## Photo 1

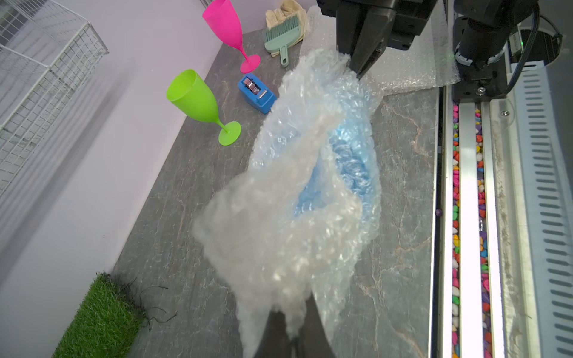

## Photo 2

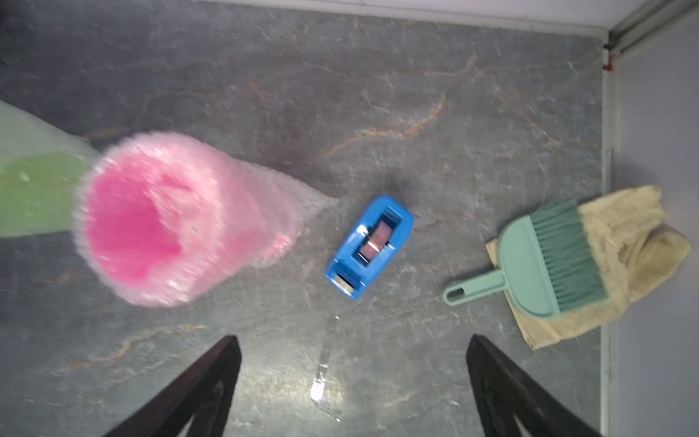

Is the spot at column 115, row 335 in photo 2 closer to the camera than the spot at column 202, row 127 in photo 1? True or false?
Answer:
true
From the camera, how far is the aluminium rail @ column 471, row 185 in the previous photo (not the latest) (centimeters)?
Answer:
30.2
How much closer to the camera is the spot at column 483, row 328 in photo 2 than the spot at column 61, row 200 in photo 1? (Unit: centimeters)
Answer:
16.5
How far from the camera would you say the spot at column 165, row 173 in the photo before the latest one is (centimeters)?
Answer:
60.4
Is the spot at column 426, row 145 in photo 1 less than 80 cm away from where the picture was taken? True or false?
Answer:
true
